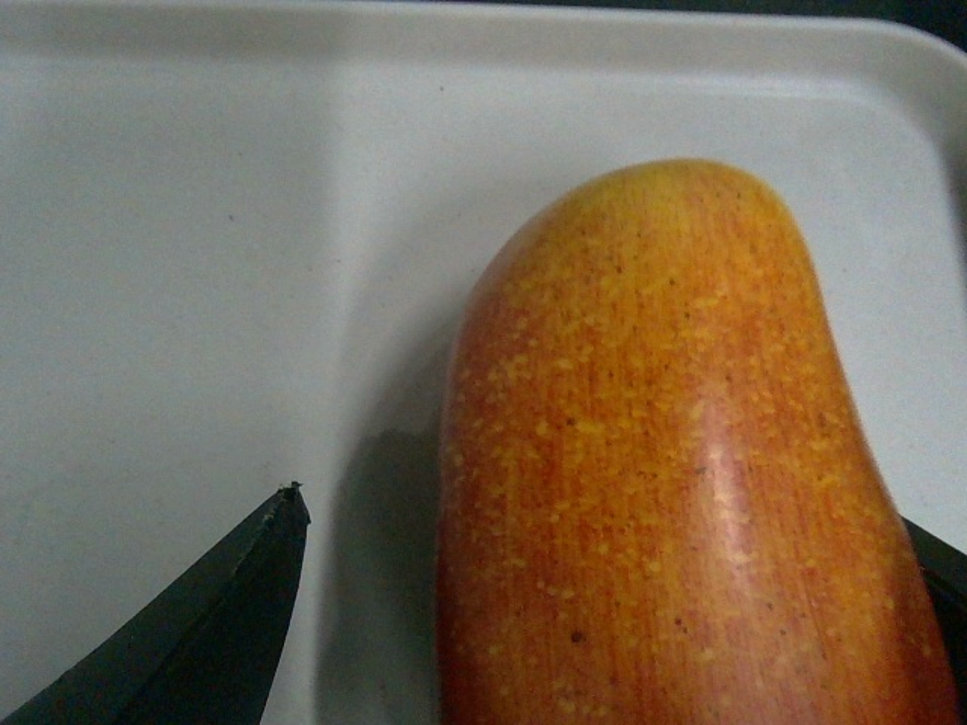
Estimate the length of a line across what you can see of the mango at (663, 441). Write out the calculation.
True span ~ 5.0 cm
Endpoints: (441, 441), (865, 441)
Apparent span = 865 - 441 = 424 px
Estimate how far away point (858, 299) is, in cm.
12.3
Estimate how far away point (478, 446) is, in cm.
7.0
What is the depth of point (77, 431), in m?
0.110
